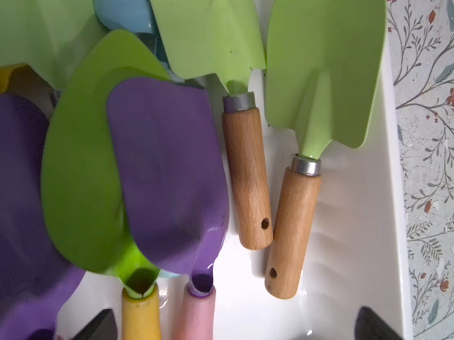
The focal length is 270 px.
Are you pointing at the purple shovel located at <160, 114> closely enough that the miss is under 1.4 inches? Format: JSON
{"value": false}
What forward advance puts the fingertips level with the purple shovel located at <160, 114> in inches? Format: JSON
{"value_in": 2.1}
